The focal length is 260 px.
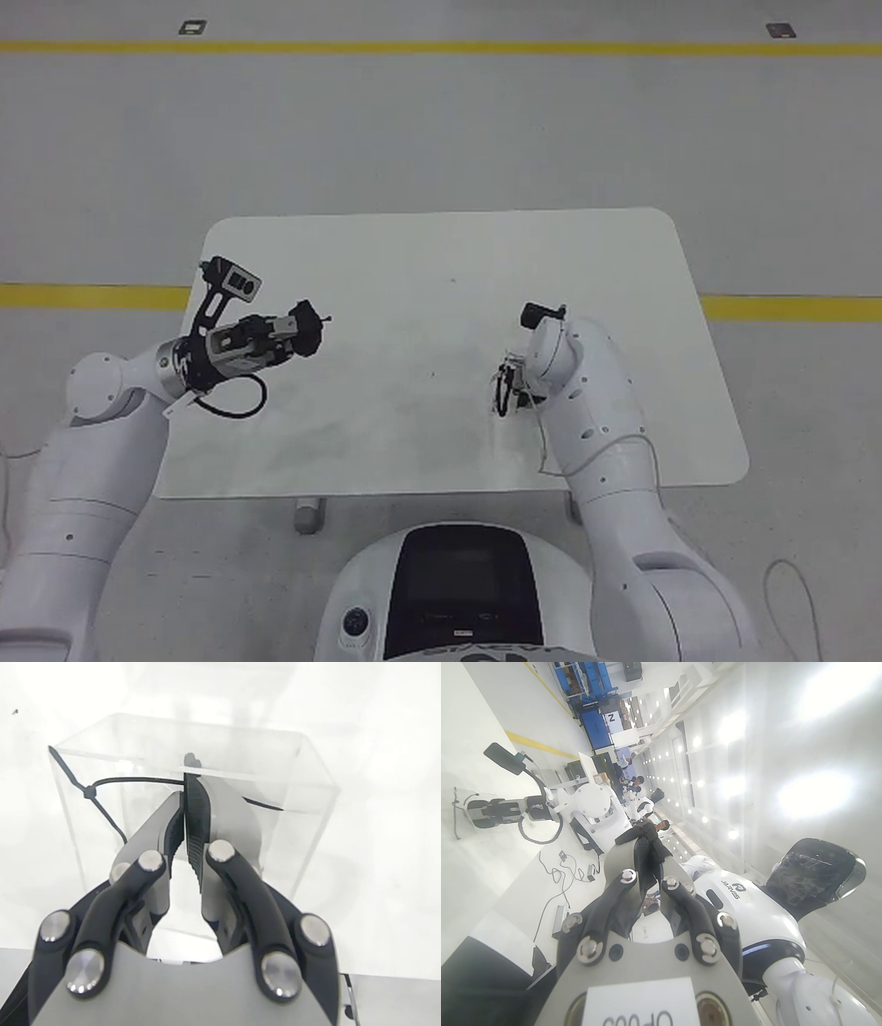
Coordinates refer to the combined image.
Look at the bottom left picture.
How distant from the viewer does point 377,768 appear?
0.378 ft

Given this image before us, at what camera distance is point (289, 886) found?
17.2 cm

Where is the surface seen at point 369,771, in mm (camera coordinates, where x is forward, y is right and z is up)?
(116, 64, 33)

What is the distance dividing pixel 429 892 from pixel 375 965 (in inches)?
2.98

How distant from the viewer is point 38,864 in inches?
7.38

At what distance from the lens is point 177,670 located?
0.09 metres

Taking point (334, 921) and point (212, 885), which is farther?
point (334, 921)

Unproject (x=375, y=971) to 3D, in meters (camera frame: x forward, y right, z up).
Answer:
(0.218, 0.104, -0.083)

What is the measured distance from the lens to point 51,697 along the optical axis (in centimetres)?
10.1

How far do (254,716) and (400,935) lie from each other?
164 mm

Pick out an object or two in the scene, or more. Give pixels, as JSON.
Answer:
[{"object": "clear box", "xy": [312, 775]}, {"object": "zip tie", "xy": [134, 780]}]

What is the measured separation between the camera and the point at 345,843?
0.474 ft

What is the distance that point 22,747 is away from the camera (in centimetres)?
12.0

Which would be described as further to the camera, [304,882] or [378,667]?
[304,882]

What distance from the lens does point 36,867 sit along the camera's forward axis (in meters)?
0.19

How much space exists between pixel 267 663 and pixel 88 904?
0.346 feet

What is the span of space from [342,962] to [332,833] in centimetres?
11.7

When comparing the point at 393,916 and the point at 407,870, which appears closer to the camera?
the point at 407,870
